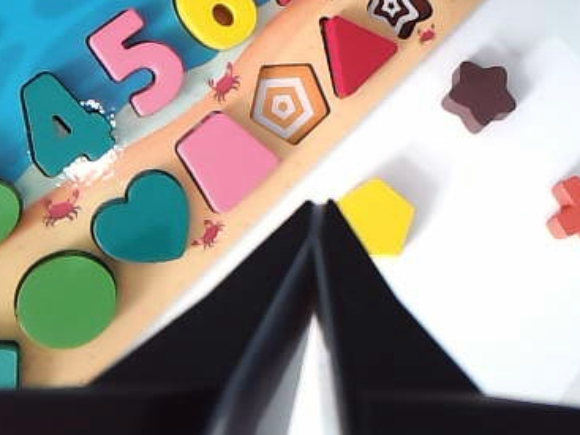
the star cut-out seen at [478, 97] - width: 3.2 cm
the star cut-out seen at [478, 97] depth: 33.6 cm
